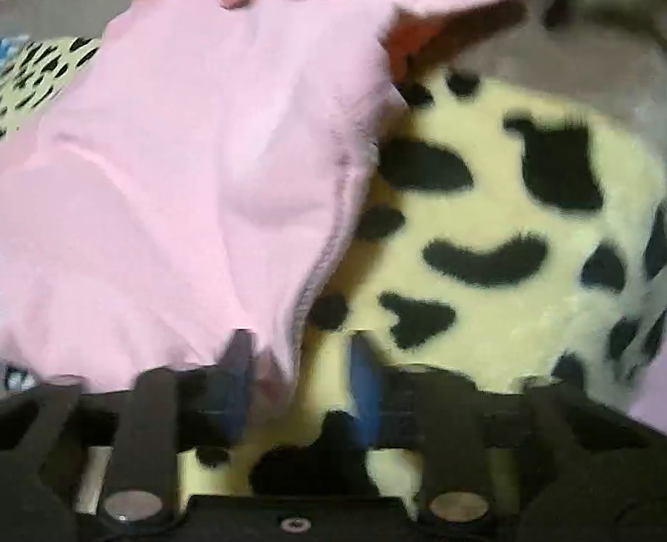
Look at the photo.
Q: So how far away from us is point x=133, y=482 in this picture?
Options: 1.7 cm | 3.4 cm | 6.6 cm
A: 6.6 cm
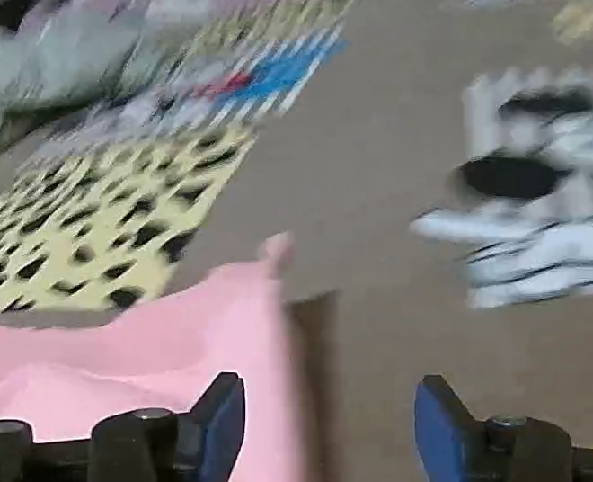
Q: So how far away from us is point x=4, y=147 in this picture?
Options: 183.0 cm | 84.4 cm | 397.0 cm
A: 84.4 cm
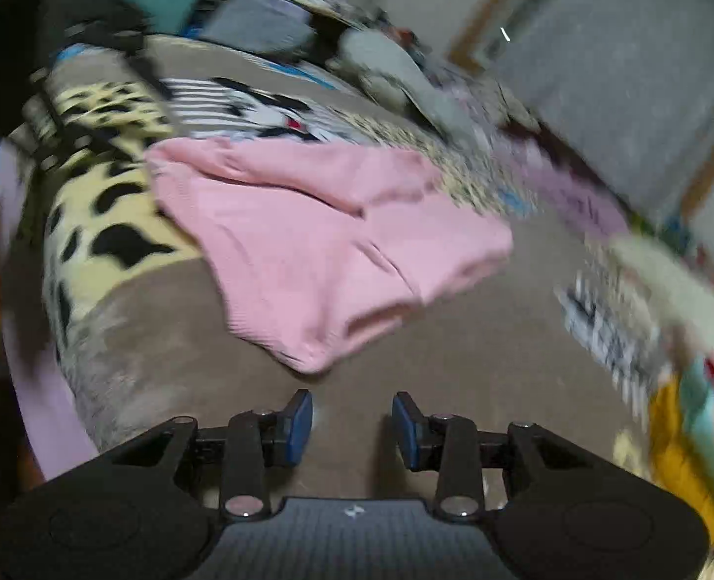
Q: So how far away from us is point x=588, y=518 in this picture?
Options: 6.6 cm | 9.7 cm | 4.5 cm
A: 4.5 cm
